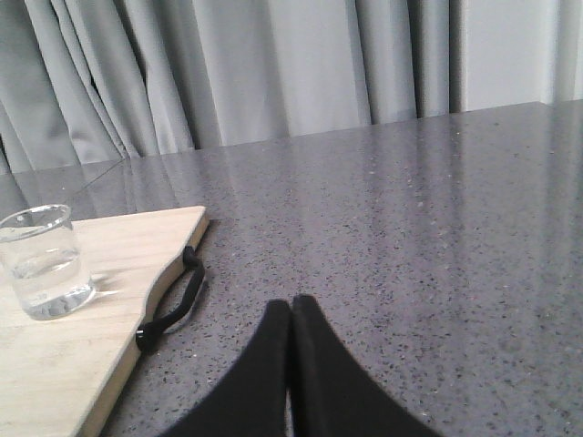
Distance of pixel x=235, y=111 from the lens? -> Pixel x=235, y=111 appears at a camera distance of 72 cm.
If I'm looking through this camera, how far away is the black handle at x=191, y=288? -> The black handle at x=191, y=288 is at a depth of 31 cm.
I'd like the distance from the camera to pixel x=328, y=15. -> The depth of pixel x=328, y=15 is 66 cm.
